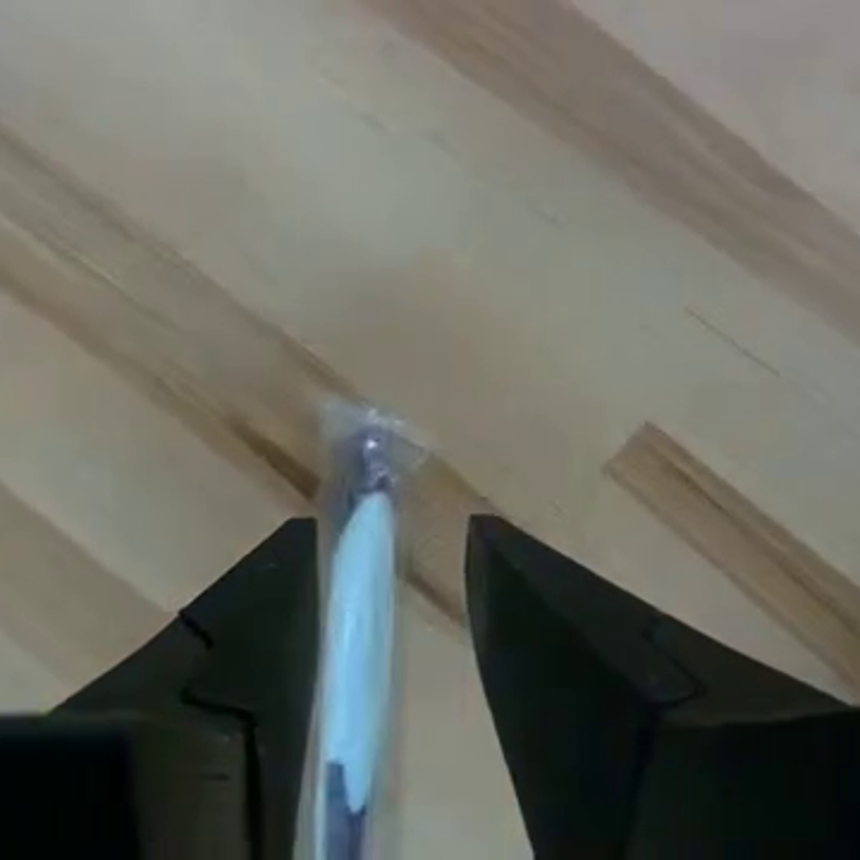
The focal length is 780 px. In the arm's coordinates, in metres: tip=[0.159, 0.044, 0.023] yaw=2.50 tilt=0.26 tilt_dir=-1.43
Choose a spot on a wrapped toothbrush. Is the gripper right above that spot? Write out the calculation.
Wrapped toothbrush: pixel (357, 574)
Spot straight below the gripper: (427, 495)
Error right in the image ≈ -0.012 m
Error up in the image ≈ -0.014 m
Image right, in the arm's axes = (cos(yaw), sin(yaw)) = (cos(2.50), sin(2.50)) = (-0.801, 0.598)
Image up, in the arm's axes = (-sin(yaw), cos(yaw)) = (-0.598, -0.801)
Move = error right · image right + error up · image up = -0.012 · (-0.801, 0.598) + (-0.014) · (-0.598, -0.801) = (0.018, 0.004) m
New position = tip + move = (0.159, 0.044) + (0.018, 0.004) = (0.177, 0.048) m
Distance to move = √(0.018² + 0.004²) = 0.018 m
Lined up (within 0.02 m)? 0.018 < 0.02, so yes
